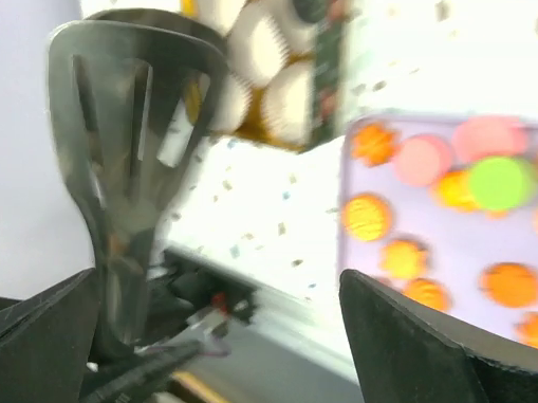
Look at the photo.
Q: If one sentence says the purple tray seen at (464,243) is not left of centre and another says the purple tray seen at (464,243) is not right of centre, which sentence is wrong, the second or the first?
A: The second
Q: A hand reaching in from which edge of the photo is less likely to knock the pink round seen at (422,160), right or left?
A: Left
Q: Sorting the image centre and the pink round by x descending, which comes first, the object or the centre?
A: The object
